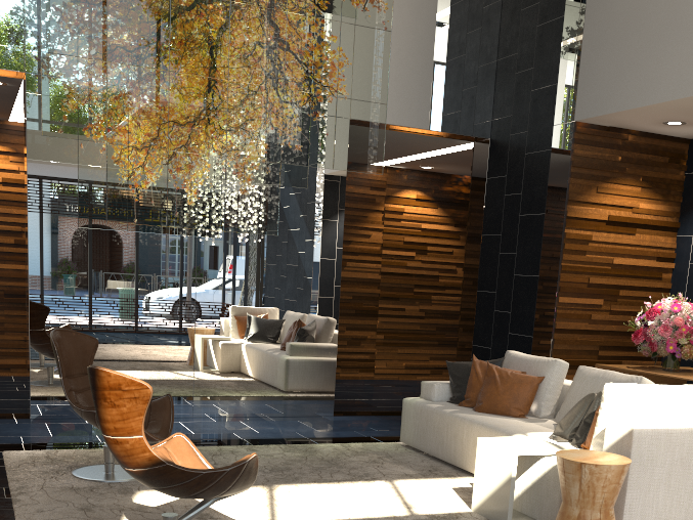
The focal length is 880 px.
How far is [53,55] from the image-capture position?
6791mm

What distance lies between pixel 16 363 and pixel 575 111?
6660 mm

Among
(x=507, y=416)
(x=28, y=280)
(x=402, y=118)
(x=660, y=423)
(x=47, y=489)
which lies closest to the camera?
(x=660, y=423)

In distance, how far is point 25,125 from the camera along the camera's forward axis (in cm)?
773

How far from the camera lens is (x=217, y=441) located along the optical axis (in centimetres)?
700

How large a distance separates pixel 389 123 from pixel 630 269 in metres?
2.65

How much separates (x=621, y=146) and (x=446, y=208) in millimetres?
4374

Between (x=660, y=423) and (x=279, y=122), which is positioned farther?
(x=279, y=122)

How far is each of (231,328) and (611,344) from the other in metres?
3.53

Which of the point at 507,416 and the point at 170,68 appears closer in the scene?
the point at 507,416

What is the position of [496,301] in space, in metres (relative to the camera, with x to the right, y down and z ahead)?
(1.50, 0.41, 8.88)

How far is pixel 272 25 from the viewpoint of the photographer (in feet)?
24.3

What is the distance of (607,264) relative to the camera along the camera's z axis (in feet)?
26.8

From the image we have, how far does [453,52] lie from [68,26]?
12.4 feet

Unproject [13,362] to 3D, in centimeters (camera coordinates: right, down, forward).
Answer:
(-383, 118, 1024)

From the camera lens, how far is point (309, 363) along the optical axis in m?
8.53

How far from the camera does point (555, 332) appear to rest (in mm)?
7974

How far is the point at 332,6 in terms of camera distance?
25.0 feet

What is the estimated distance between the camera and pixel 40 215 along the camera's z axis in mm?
7608

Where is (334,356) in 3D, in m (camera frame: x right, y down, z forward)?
(-0.12, 0.94, 8.63)

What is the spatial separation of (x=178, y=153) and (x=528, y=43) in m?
3.60

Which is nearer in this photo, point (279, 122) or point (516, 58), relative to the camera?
point (279, 122)

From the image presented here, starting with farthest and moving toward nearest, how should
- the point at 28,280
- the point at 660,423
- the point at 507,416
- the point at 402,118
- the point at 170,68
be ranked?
the point at 402,118
the point at 28,280
the point at 170,68
the point at 507,416
the point at 660,423
